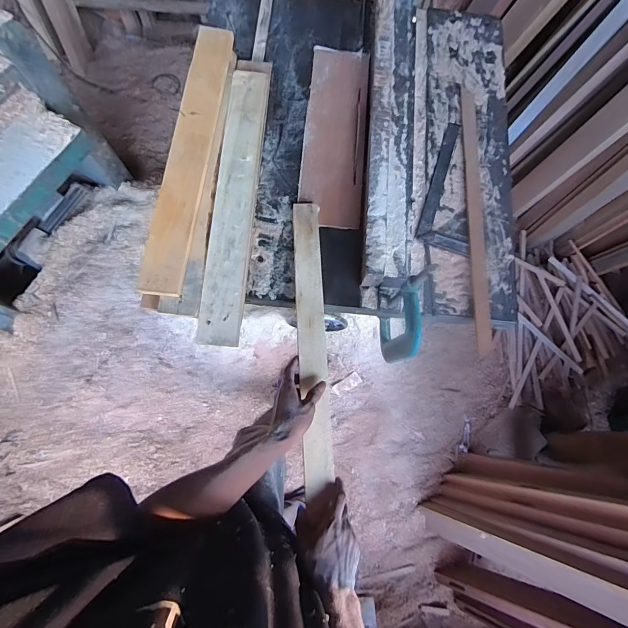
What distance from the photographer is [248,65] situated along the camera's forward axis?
832 mm

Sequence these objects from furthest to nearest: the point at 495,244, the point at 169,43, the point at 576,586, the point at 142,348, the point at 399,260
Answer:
the point at 169,43
the point at 142,348
the point at 576,586
the point at 495,244
the point at 399,260

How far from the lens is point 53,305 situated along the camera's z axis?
128.4 cm

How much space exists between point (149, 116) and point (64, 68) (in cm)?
50.2

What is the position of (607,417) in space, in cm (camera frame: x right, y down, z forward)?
(119.7, 42.2, 151.6)

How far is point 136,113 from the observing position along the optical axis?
1604mm

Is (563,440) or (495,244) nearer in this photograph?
(495,244)

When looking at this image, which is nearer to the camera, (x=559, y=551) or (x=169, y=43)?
(x=559, y=551)

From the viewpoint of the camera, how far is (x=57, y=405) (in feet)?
4.276

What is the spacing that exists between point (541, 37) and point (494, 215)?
4.117 feet

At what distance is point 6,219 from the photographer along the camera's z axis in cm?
90.7

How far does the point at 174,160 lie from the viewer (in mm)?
722

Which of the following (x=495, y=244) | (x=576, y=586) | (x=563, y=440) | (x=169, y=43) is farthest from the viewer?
(x=169, y=43)

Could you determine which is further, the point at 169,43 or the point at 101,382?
the point at 169,43

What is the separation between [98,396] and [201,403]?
34.8 cm

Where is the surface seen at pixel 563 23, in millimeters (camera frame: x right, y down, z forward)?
(937, -1089, 1391)

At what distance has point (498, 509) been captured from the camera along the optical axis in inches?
43.93

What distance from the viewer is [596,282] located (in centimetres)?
151.0

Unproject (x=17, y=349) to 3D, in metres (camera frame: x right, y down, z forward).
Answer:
(-1.046, 0.124, 1.309)

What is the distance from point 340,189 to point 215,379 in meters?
0.805

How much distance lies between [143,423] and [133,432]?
0.162 ft

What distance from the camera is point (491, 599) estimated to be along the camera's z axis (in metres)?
1.142

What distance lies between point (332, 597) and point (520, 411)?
1.208 meters
